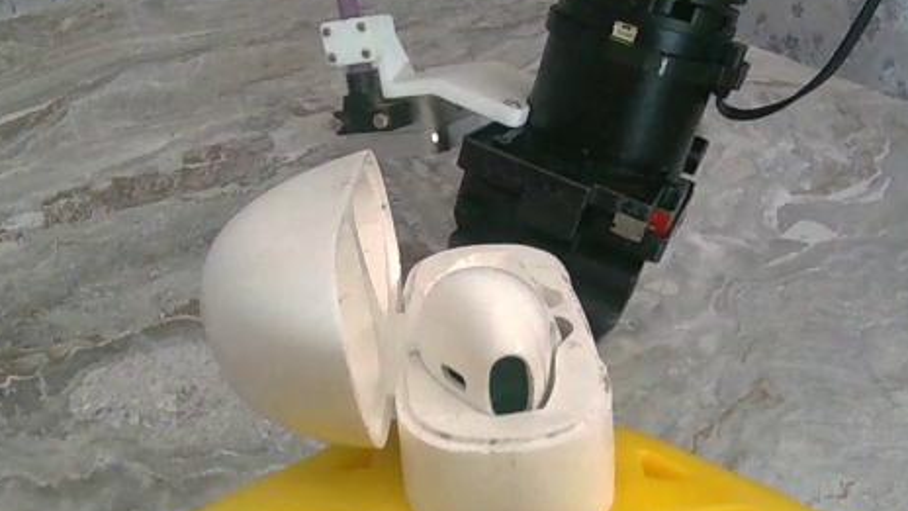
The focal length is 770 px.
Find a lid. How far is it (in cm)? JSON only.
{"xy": [296, 308], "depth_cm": 6.3}
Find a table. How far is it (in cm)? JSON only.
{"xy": [38, 230], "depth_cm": 35.1}
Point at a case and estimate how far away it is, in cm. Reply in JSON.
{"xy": [503, 455], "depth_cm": 6.2}
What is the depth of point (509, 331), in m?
0.068
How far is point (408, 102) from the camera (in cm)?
26.8
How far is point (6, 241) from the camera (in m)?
0.342
